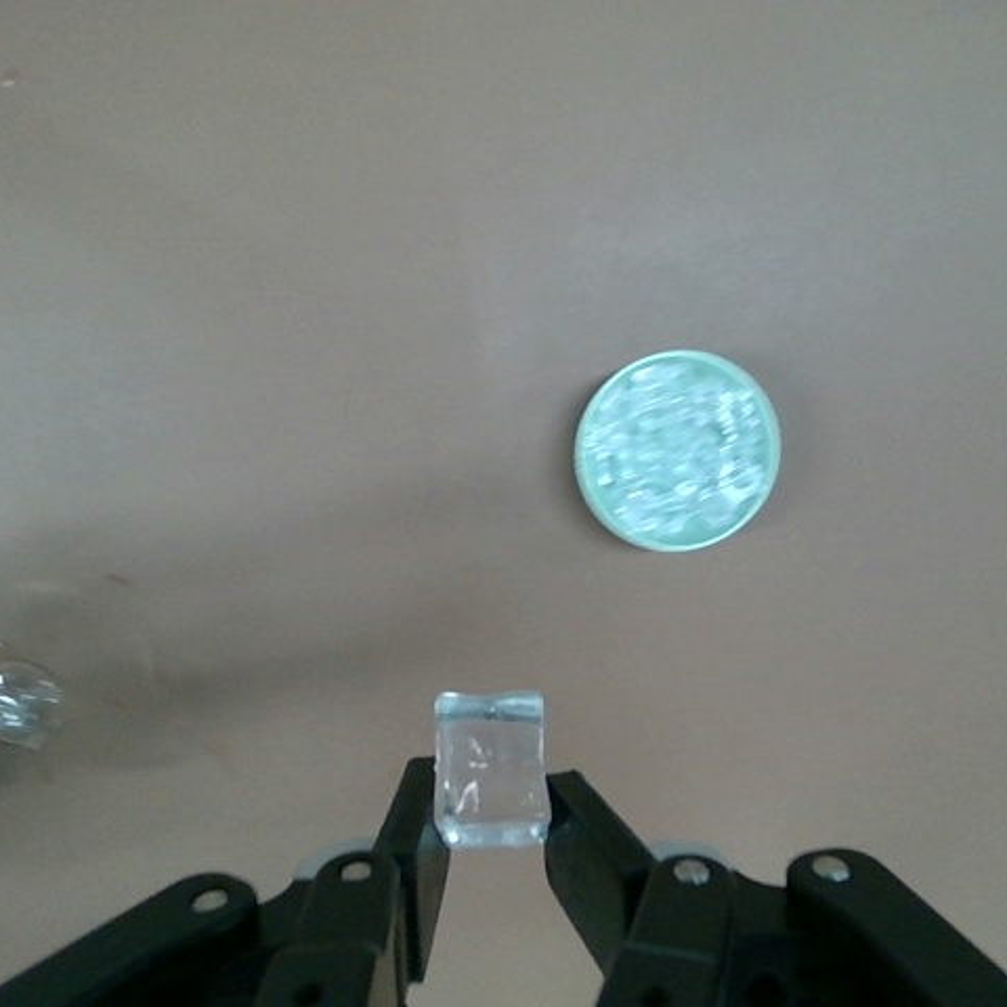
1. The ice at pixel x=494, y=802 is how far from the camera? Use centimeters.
14.0 cm or so.
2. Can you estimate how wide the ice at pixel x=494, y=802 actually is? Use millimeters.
19 mm or so.
